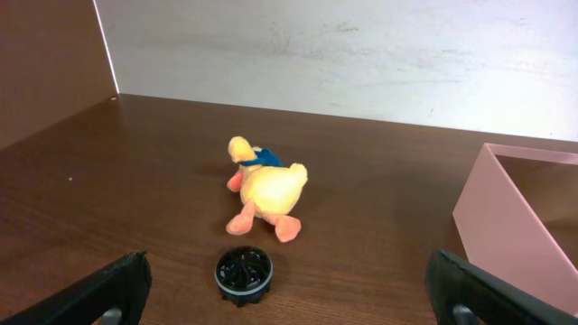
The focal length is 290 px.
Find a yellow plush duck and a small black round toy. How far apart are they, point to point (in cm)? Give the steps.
Yellow plush duck: at (267, 183), depth ~ 32.3 cm
Small black round toy: at (244, 272), depth ~ 25.9 cm
Offset in the image plane ~ 7.6 cm
Depth offset = 32.3 - 25.9 = 6.4 cm
Straight-line distance = sqrt(offset in the image plane**2 + depth offset**2) = sqrt(7.6**2 + 6.4**2) = 9.9 cm
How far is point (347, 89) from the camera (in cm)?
58.1
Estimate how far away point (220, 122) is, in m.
0.574
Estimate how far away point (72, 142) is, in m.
0.495
